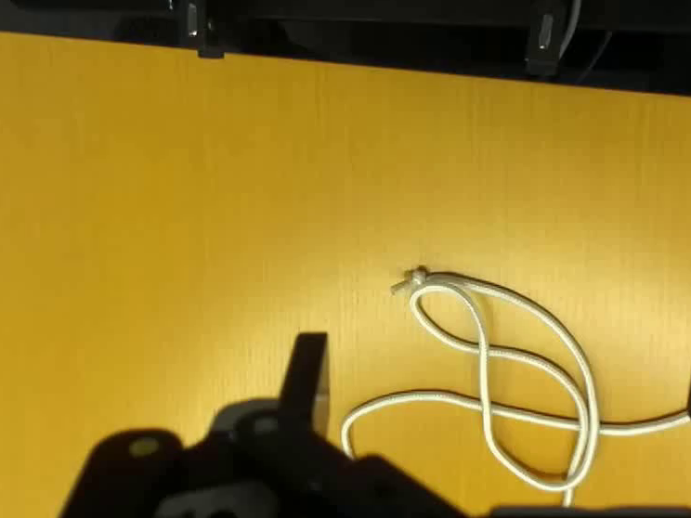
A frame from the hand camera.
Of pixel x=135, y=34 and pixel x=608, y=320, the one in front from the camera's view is pixel x=608, y=320.
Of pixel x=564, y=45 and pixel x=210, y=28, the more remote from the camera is pixel x=210, y=28.
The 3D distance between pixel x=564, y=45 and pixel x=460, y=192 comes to 4.5 in.
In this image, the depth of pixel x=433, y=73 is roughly 17.5 in.
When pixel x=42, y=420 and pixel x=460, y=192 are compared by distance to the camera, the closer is pixel x=460, y=192.
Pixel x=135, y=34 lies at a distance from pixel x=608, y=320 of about 15.7 in.
